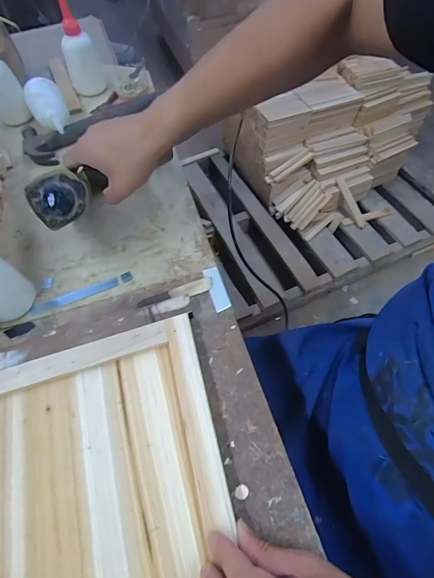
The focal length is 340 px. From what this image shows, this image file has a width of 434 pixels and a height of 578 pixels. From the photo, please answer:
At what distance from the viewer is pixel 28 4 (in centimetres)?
114.4

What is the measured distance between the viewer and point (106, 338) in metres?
0.382

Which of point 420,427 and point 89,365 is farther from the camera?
point 89,365

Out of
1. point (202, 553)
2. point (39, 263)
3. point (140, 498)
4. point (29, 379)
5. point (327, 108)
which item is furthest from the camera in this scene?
point (327, 108)

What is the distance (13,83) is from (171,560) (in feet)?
2.430

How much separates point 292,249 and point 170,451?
956mm

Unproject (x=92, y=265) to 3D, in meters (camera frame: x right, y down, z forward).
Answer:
(-0.173, -0.033, 0.467)

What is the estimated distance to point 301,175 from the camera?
1.191 metres

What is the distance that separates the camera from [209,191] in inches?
52.96

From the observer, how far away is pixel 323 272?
1.142 m

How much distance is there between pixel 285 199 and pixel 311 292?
14.00 inches

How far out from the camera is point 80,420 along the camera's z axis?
34.8 cm

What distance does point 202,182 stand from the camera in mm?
1373

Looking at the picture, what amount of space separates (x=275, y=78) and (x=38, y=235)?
0.382m

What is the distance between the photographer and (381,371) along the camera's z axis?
0.353 metres

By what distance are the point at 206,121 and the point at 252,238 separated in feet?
3.003

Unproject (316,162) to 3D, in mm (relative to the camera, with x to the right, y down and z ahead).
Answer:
(348, -442, 1171)

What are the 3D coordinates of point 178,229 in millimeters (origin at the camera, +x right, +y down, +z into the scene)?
(-56, -87, 490)

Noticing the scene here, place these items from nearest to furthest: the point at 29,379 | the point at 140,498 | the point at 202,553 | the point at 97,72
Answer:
the point at 202,553 → the point at 140,498 → the point at 29,379 → the point at 97,72

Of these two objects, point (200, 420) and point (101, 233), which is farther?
point (101, 233)

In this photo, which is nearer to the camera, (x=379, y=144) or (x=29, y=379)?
(x=29, y=379)

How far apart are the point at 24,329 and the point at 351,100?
1208 millimetres

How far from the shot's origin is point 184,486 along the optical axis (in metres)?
0.313
